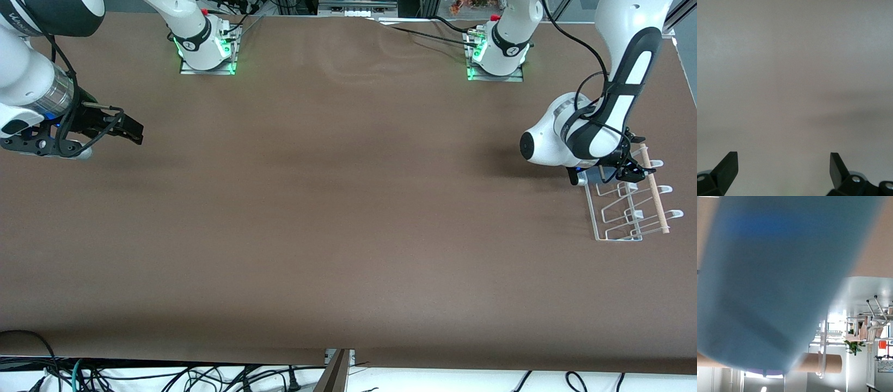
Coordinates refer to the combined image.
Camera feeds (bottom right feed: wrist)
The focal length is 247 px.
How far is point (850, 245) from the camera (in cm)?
11.5
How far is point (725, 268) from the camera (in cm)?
10.9
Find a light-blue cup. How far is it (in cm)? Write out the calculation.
Location: (777, 268)
Opposite edges: (711, 226), (840, 282)
Span in pixels = √((840 - 711)² + (282 - 226)²) = 141 px
True span ≈ 6.7 cm
Depth = focal length × true span / span in pixels = 247 × 6.7 / 141 = 11.7 cm
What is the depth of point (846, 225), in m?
0.110
